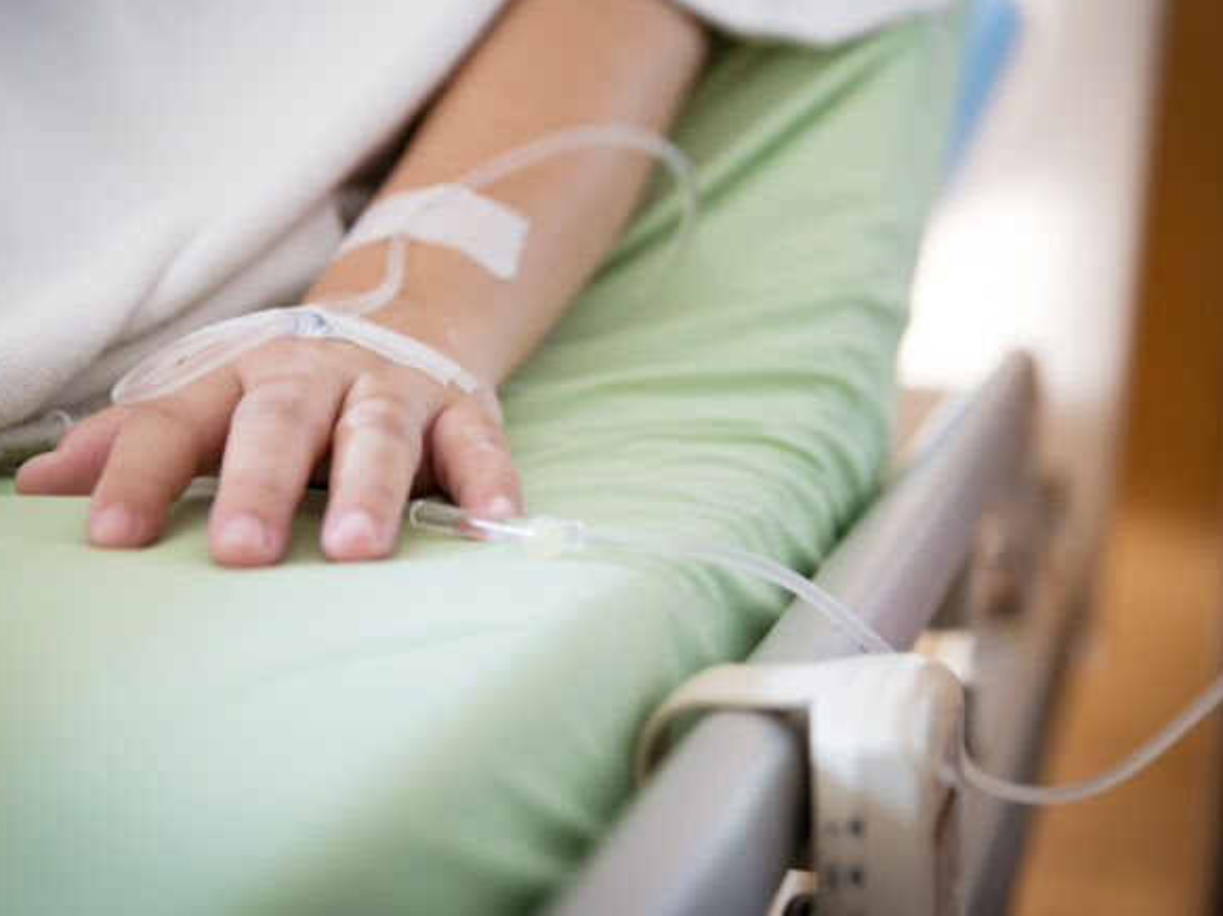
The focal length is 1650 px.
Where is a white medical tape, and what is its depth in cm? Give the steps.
Location: (272, 326)
Edge pixels: (112, 389), (469, 372)
Apparent size = sqrt((469 - 112)**2 + (389 - 372)**2) = 357 px
Actual size ~ 6.8 cm
Depth = focal length * actual size / apparent size = 1650 * 6.8 / 357 = 31.4 cm
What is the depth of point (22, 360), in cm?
30.6
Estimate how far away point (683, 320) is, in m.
0.408
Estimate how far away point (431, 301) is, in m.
0.351
